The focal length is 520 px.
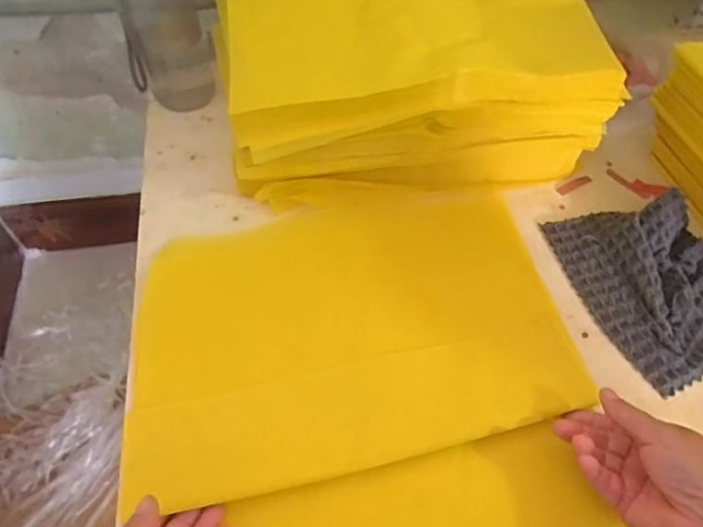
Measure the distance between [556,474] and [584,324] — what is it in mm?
145

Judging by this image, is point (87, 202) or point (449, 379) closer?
point (449, 379)

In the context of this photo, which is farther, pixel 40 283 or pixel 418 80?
pixel 40 283

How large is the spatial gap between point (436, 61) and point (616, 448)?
0.347 meters

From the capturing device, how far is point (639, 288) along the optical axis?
46.9 cm

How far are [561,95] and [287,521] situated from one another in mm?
430

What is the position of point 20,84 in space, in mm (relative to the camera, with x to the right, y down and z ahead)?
(-469, -255, 784)

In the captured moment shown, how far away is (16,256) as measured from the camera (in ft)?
3.276

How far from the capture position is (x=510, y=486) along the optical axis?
1.243ft

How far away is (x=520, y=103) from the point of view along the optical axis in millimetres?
468

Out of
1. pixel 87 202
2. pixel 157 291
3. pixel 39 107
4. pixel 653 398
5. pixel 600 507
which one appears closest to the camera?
pixel 600 507

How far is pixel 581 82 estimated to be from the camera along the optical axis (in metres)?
0.467

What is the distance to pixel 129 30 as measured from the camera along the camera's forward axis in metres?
0.565

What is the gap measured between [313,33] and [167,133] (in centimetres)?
22.6

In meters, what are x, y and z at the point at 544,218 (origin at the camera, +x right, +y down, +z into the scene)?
(0.207, -0.048, 0.539)

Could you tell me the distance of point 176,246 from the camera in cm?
51.7

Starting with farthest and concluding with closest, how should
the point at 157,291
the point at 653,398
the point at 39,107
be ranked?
1. the point at 39,107
2. the point at 157,291
3. the point at 653,398

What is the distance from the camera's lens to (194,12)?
58.8cm

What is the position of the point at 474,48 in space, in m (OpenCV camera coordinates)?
(0.113, -0.195, 0.465)

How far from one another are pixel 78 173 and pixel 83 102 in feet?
0.509

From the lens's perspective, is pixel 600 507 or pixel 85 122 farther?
pixel 85 122

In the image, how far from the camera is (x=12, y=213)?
0.963m

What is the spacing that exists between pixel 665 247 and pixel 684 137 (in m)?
0.124
